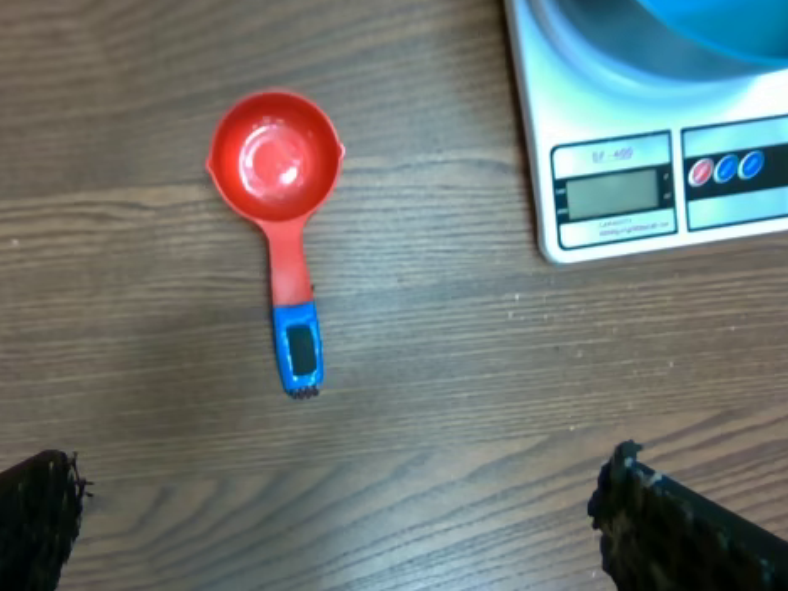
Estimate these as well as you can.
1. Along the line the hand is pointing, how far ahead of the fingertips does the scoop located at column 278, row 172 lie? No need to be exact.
22 cm.
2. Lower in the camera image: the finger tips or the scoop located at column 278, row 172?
The finger tips.
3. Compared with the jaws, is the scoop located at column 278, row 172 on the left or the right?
Left.
